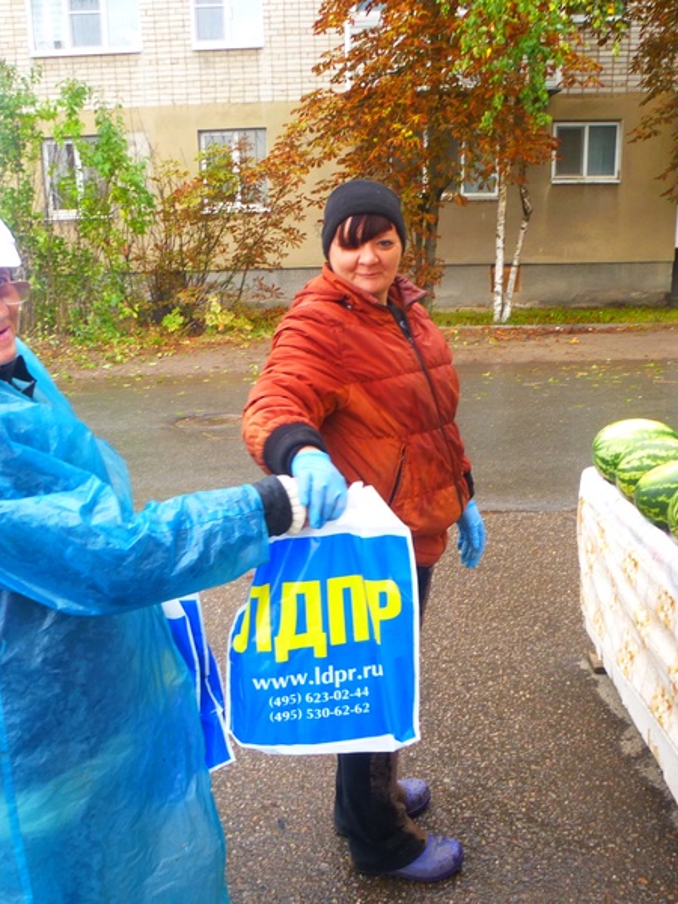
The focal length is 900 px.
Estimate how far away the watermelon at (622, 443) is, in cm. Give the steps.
Opposite edges: (598, 472), (667, 424)
Actual size ≈ 32.3 cm
Size in the image = √((667 - 598)² + (472 - 424)²) = 84 px
Distance from the camera = focal length · actual size / size in the image = 900 · 32.3 / 84 = 346.1 cm
